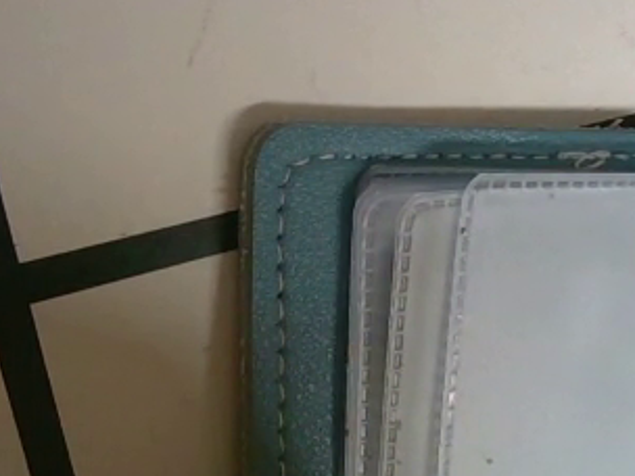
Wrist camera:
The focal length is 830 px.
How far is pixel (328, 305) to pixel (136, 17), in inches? Approx. 1.3 inches.
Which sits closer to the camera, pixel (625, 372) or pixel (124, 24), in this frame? Pixel (124, 24).
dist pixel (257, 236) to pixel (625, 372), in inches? Approx. 2.0 inches.
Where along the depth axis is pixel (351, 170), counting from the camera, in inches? Approx. 3.4 inches.
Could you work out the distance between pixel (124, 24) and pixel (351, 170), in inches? Approx. 1.0 inches.
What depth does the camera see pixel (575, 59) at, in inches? Approx. 4.0 inches.
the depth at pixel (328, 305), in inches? Approx. 3.4 inches.
